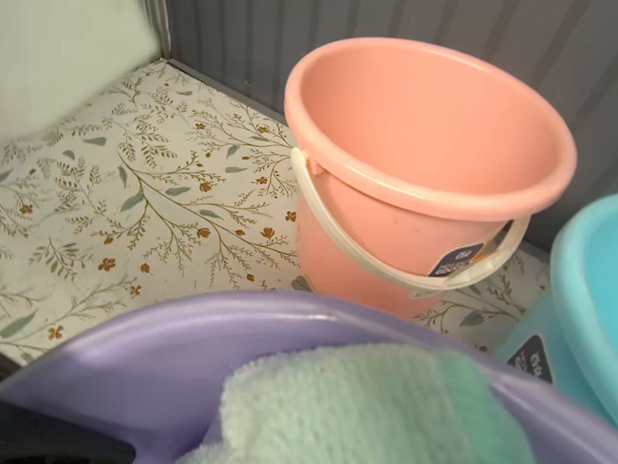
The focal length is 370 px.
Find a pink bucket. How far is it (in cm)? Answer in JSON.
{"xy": [435, 151], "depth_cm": 42.2}
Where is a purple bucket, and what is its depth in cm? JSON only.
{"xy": [134, 379], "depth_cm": 9.4}
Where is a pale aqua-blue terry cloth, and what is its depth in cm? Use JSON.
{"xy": [372, 457], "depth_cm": 6.5}
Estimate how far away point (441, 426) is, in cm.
6.9
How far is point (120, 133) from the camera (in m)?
0.525
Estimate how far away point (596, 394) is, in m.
0.166
